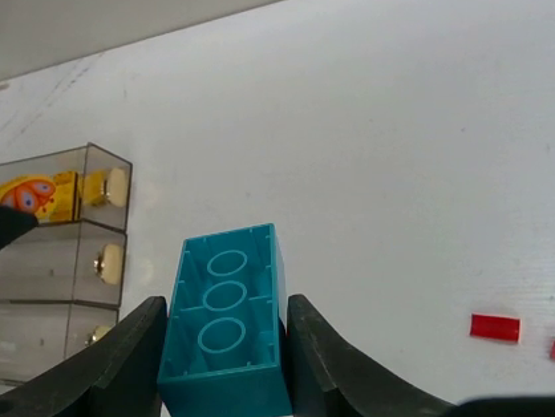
distance from camera to the spot at pixel x=468, y=41: 44.3 centimetres.
distance from camera to the spot at pixel x=230, y=104: 53.3 centimetres.
distance from camera to the spot at pixel x=24, y=245: 61.4 centimetres.
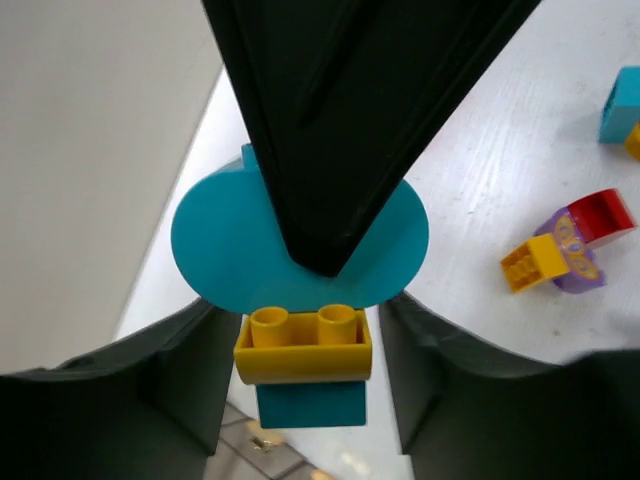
distance from camera to the spot at pixel x=71, y=235: 45.2 centimetres.
distance from camera to the spot at pixel x=201, y=24: 50.3 centimetres.
distance from camera to the spot at pixel x=177, y=155: 53.9 centimetres.
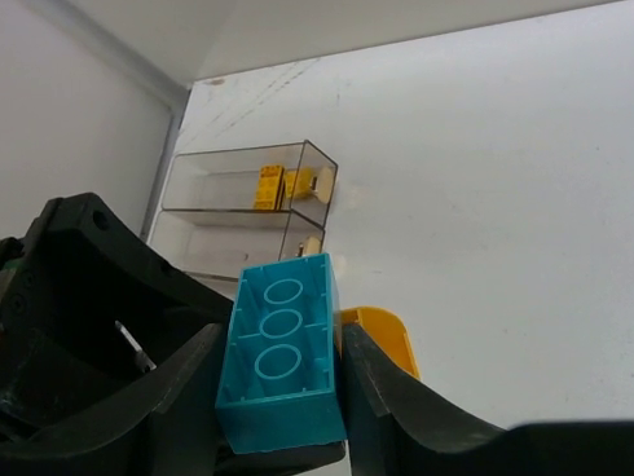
distance from camera to the spot at pixel x=251, y=233: 64.0 centimetres.
distance from camera to the spot at pixel x=441, y=343: 46.4 centimetres.
distance from camera to the spot at pixel x=529, y=382: 41.3 centimetres.
